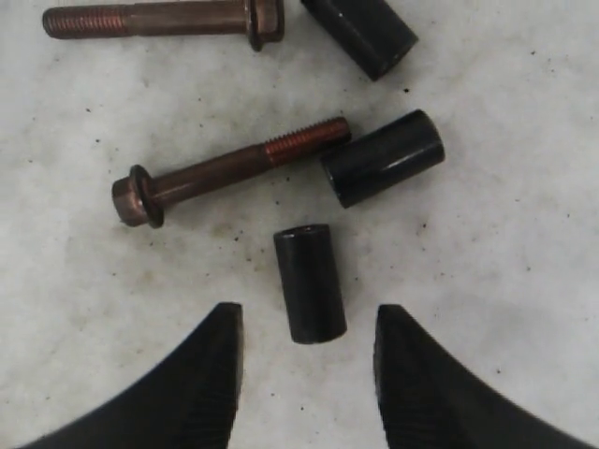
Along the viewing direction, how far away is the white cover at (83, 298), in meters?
0.154
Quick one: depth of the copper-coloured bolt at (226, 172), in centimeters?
14.0
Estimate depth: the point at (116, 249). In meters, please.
0.152
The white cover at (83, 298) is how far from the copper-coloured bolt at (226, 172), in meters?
0.066
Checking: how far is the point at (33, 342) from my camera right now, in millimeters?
156
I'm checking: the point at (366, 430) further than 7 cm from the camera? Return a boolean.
true
